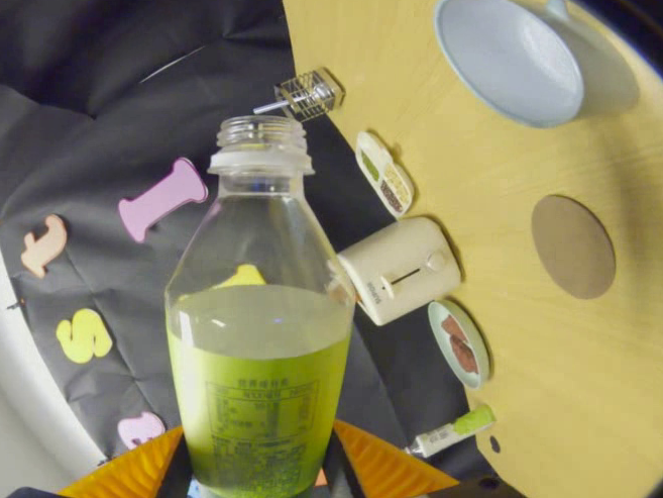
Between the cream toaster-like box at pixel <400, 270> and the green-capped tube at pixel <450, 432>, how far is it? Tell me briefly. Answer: I get 399 millimeters.
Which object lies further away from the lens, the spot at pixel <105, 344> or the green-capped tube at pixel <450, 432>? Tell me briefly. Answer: I'd go with the spot at pixel <105, 344>.
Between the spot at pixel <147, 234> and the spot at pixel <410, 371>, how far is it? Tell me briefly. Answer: 788 millimeters or so.
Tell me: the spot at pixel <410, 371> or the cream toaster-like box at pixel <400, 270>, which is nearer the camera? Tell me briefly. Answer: That's the cream toaster-like box at pixel <400, 270>.
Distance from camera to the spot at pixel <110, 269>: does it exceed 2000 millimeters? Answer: no
